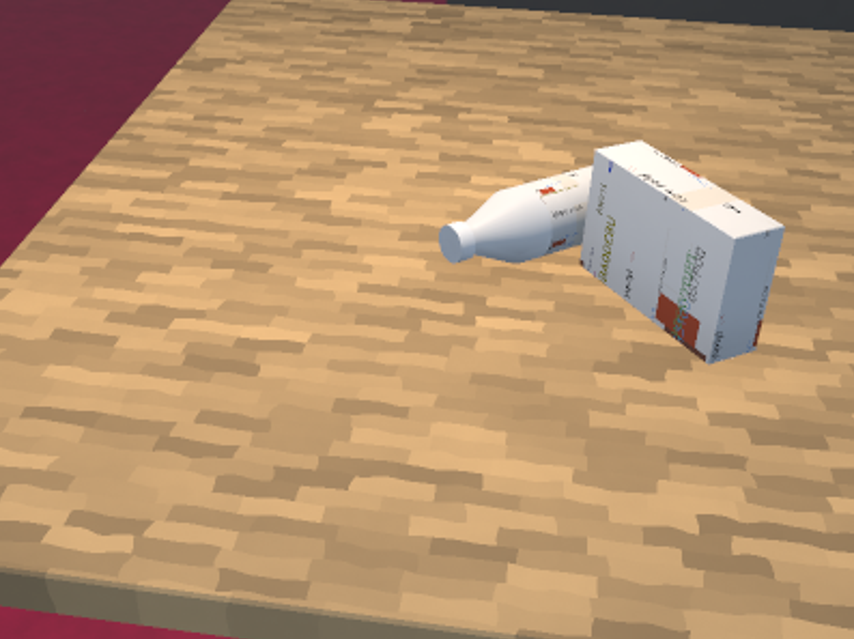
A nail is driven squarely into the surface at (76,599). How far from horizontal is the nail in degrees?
approx. 0°

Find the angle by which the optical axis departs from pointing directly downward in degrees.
approx. 58°

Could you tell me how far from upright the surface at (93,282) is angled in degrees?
approx. 90°

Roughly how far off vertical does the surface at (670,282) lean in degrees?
approx. 0°

